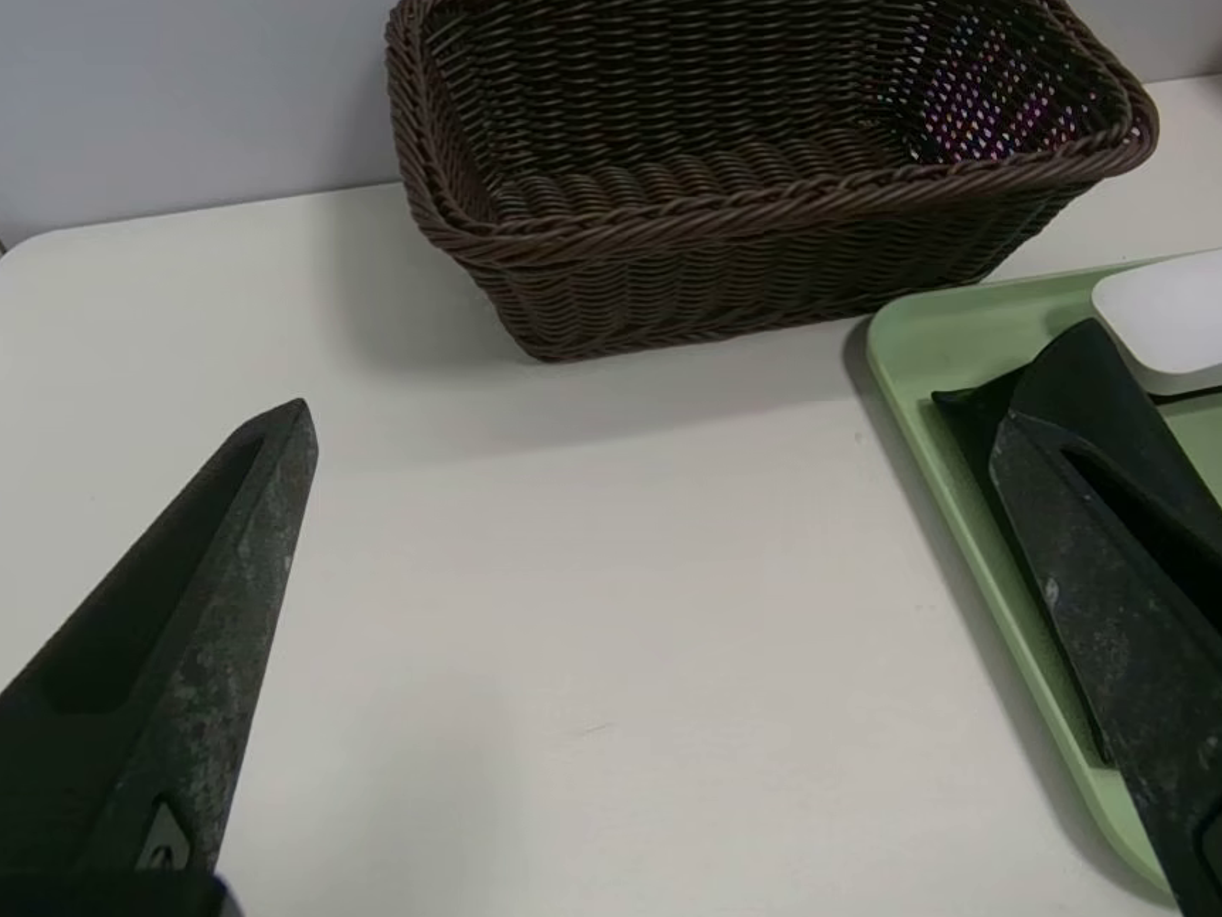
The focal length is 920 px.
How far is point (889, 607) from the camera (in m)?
0.337
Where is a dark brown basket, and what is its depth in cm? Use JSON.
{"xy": [752, 160], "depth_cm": 49.5}
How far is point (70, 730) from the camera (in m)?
0.069
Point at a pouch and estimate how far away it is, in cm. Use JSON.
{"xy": [1106, 386], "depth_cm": 34.6}
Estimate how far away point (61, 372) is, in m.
0.440
